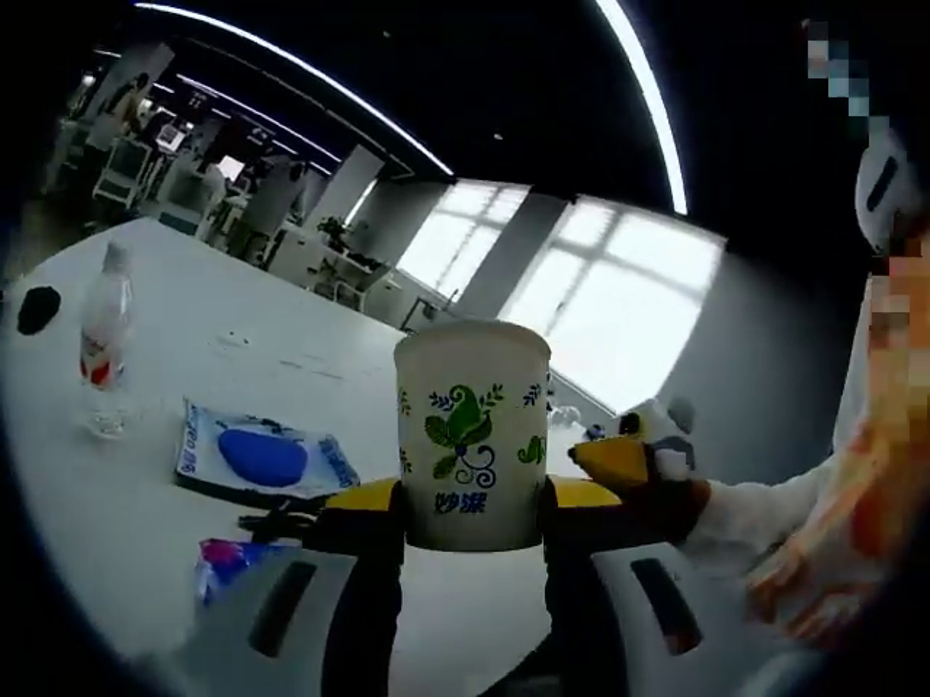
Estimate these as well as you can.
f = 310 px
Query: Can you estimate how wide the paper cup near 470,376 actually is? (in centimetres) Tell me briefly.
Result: The paper cup near 470,376 has a width of 5.1 cm.
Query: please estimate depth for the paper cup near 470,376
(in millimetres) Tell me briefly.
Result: The paper cup near 470,376 appears at a camera distance of 98 mm.
